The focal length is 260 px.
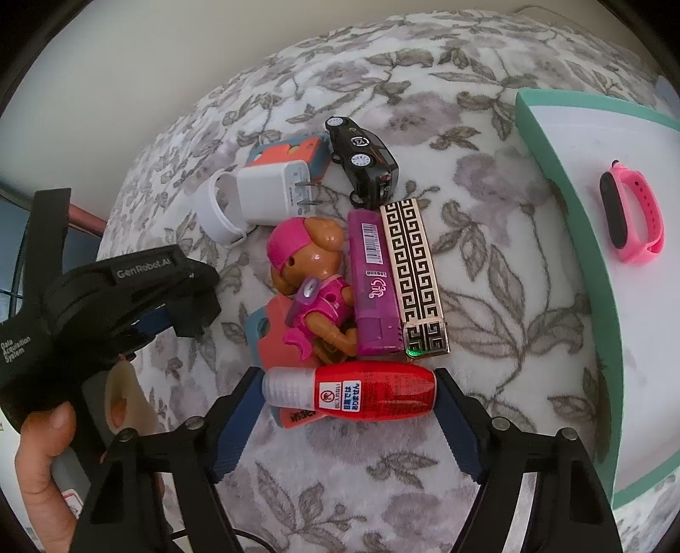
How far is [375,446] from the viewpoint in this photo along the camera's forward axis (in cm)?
12.2

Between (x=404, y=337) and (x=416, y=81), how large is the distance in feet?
0.678

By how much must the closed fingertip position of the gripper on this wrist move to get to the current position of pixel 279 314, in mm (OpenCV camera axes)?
(-36, -29, 8)

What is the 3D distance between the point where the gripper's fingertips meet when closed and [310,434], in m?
0.048

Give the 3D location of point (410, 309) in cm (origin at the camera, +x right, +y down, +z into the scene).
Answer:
(3.0, 0.5, 11.6)

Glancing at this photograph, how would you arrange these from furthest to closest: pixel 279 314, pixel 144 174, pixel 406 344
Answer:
pixel 144 174 > pixel 279 314 > pixel 406 344

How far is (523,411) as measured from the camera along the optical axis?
3.80 inches

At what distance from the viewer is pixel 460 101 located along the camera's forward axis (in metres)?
0.137

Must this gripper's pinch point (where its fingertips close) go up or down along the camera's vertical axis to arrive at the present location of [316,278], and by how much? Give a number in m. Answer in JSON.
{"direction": "up", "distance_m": 0.046}

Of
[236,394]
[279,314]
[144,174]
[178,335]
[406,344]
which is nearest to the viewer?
[236,394]

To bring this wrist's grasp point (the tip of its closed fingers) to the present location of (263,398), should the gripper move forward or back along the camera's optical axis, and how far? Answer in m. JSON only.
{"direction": "back", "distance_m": 0.020}

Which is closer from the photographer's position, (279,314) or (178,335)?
(279,314)

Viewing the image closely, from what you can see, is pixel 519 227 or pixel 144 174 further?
pixel 144 174

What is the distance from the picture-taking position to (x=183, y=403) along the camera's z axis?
18.8cm

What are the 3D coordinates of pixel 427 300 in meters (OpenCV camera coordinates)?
(0.037, 0.000, 0.114)

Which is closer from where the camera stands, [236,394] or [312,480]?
[236,394]

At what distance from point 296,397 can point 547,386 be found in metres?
0.120

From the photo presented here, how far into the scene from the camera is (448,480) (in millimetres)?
103

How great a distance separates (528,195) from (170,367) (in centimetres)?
31.2

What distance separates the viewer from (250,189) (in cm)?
15.1

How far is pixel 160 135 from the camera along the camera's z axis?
0.434 meters

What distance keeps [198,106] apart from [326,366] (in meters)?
0.563

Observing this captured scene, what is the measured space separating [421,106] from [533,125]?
8.9 cm

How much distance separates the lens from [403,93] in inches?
6.25

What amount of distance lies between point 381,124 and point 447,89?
6.5 cm

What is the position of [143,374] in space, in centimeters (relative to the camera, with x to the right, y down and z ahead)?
(-23.3, 8.7, 22.8)

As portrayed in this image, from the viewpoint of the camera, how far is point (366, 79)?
0.177 m
